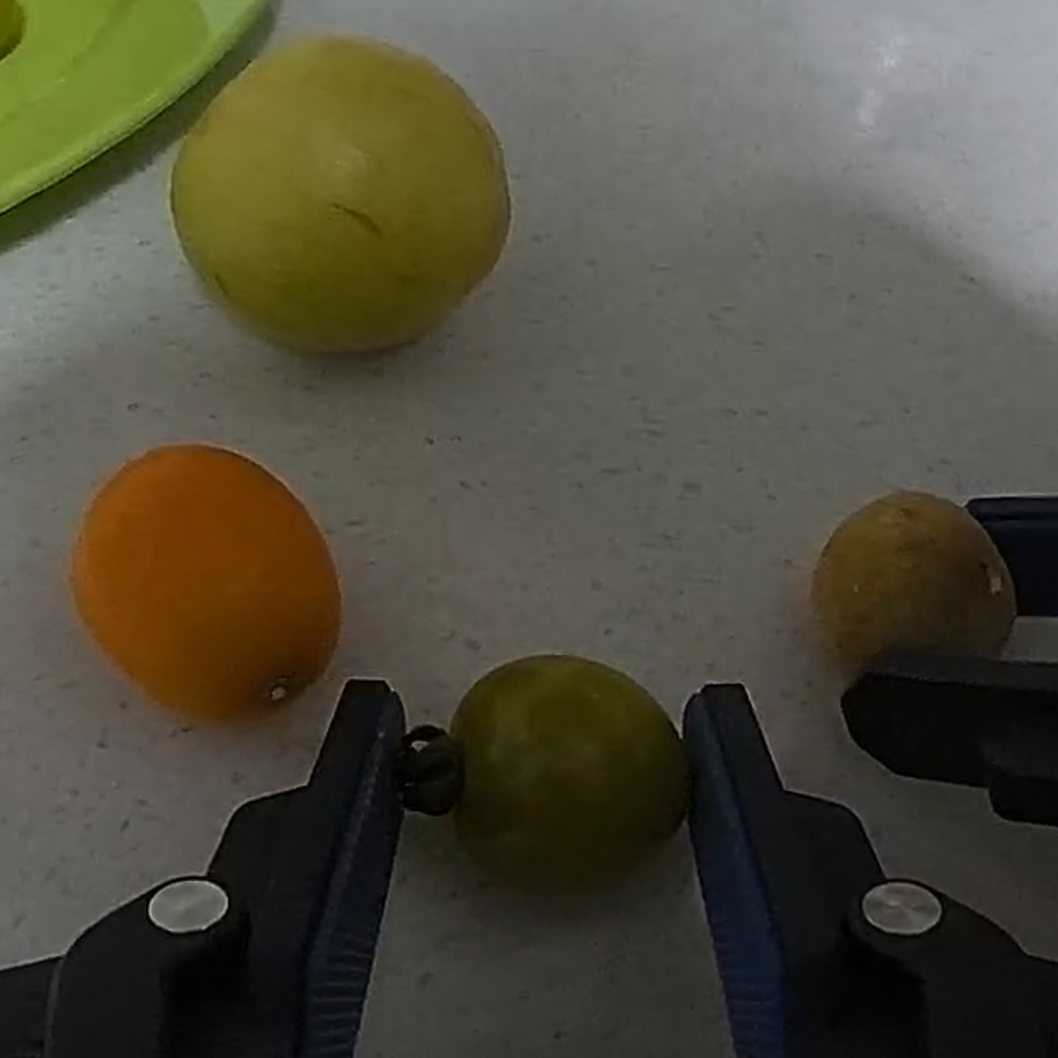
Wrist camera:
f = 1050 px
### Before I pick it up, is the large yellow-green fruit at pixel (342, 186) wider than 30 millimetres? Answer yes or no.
yes

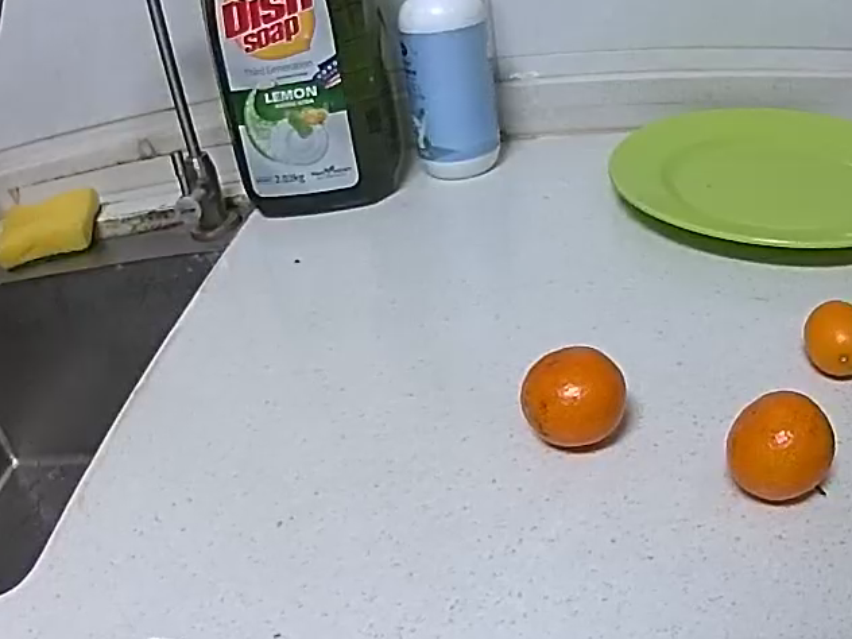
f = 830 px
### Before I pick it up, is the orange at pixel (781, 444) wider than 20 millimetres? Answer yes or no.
yes

